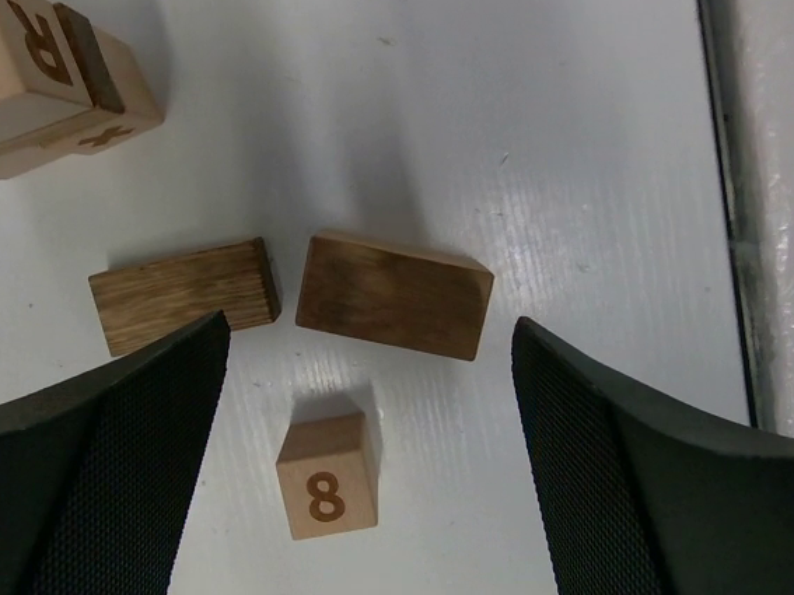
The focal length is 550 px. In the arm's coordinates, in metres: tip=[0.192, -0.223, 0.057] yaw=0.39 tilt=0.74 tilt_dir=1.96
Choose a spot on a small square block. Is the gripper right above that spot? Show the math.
Small square block: pixel (326, 469)
Where the gripper would land: (370, 307)
Gap right in the image ≈ -0.014 m
Gap up in the image ≈ -0.055 m
Image right, in the arm's axes = (cos(yaw), sin(yaw)) = (cos(0.39), sin(0.39)) = (0.925, 0.380)
Image up, in the arm's axes = (-sin(yaw), cos(yaw)) = (-0.380, 0.925)
Move = gap right × image right + gap up × image up = -0.014 × (0.925, 0.380) + (-0.055) × (-0.380, 0.925) = (0.008, -0.056) m
Goal = tip + move = (0.192, -0.223) + (0.008, -0.056) = (0.200, -0.279) m
Length of the move = √(0.008² + (-0.056)²) = 0.057 m
Lined up (within 0.02 m)? 0.057 ≥ 0.02, so no
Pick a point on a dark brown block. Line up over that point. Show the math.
Dark brown block: pixel (143, 301)
Where the gripper would land: (370, 307)
Gap right in the image ≈ -0.078 m
Gap up in the image ≈ -0.001 m
Image right, in the arm's axes = (cos(yaw), sin(yaw)) = (cos(0.39), sin(0.39)) = (0.925, 0.380)
Image up, in the arm's axes = (-sin(yaw), cos(yaw)) = (-0.380, 0.925)
Move = gap right × image right + gap up × image up = -0.078 × (0.925, 0.380) + (-0.001) × (-0.380, 0.925) = (-0.072, -0.031) m
Goal = tip + move = (0.192, -0.223) + (-0.072, -0.031) = (0.120, -0.254) m
Length of the move = √((-0.072)² + (-0.031)²) = 0.078 m
Lined up to begin with (within 0.02 m)? 0.078 ≥ 0.02, so no
